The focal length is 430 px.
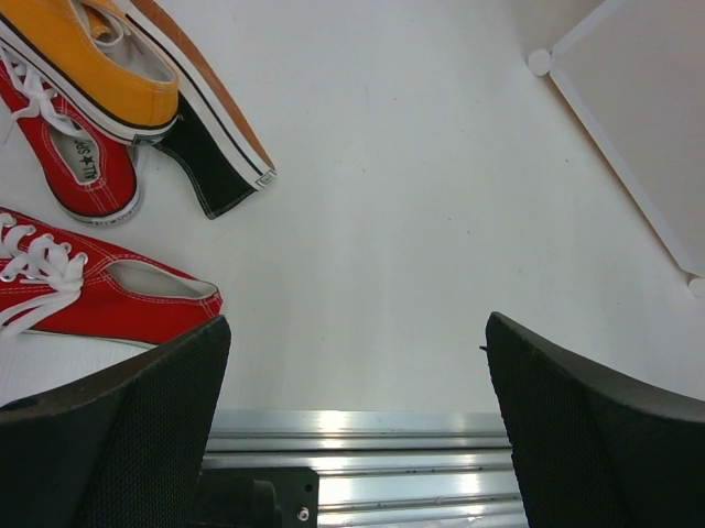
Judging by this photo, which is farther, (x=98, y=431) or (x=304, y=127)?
(x=304, y=127)

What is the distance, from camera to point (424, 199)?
50.6 centimetres

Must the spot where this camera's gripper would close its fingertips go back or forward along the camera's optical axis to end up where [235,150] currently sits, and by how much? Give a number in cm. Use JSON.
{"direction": "forward", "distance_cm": 22.2}

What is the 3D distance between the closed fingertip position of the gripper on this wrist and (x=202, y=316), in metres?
0.220

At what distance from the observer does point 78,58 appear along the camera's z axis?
12.30 inches

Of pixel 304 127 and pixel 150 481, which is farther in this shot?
pixel 304 127

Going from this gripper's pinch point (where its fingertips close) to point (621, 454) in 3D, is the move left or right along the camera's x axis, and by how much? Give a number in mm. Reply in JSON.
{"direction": "right", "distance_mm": 45}

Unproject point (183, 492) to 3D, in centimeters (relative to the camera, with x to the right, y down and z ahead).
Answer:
(-4.5, 5.8, 11.0)

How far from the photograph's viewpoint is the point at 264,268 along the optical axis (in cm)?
42.2

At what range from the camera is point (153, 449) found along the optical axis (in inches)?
3.70

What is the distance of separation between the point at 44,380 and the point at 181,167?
8.50 inches

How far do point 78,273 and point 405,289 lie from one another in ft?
0.989

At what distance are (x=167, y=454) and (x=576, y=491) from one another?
9.0cm

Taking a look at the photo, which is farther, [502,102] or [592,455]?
[502,102]

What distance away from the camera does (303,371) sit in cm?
41.3

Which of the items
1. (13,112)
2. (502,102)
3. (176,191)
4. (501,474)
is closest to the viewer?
(13,112)

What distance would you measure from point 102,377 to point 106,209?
1.001 feet

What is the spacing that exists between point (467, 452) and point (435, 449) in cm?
3.9

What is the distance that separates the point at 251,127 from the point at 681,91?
503 millimetres

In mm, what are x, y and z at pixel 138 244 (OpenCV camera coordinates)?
(-199, -19, 387)

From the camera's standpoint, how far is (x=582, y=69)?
22.75 inches

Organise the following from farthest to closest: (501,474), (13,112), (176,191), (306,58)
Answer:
(306,58)
(501,474)
(176,191)
(13,112)

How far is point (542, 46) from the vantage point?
2.121 ft

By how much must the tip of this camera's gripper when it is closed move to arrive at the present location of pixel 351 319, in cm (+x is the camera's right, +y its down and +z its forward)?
(-0.5, 3.6, 29.2)

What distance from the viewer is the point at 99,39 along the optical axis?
1.065 feet

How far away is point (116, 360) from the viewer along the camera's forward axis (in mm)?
358

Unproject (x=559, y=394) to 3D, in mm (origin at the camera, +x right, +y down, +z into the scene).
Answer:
(43, 28, 92)
